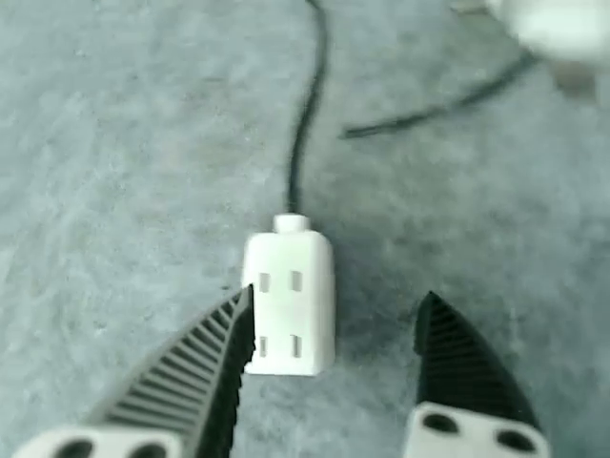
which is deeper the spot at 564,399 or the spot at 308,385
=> I think the spot at 308,385.
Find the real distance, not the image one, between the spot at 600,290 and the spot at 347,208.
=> I get 8.7 centimeters.
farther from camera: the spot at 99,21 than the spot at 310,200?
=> Yes
